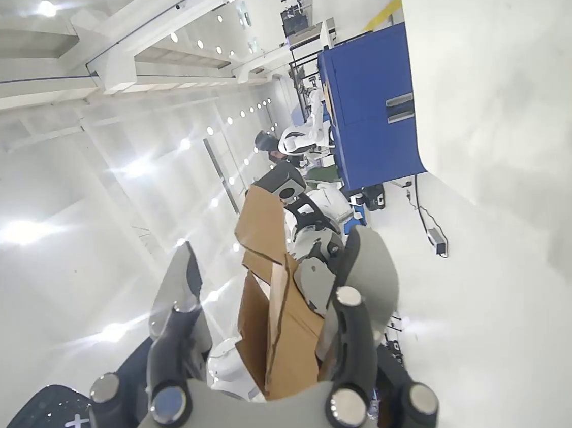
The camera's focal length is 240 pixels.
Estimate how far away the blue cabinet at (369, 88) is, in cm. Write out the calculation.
Real span: about 61.3 cm
Edges: (360, 36), (385, 181)
Span in the image = sqrt((385 - 360)^2 + (181 - 36)^2) = 147 px
Distance from the camera = focal length * real span / span in the image = 240 * 61.3 / 147 = 100.1 cm
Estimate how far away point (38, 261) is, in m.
3.092
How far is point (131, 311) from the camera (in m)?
3.904
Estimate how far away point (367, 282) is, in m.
0.090
